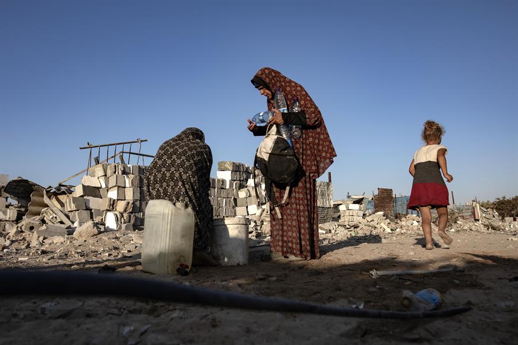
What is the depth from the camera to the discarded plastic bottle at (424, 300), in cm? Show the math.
Opposite edges: (401, 302), (442, 298)
Actual size across the line of sight ≈ 26.3 cm
Size in pixels = √((442 - 401)² + (302 - 298)²) = 41 px
Focal length ≈ 370 px
Depth = focal length · actual size / size in pixels = 370 · 26.3 / 41 = 237.3 cm
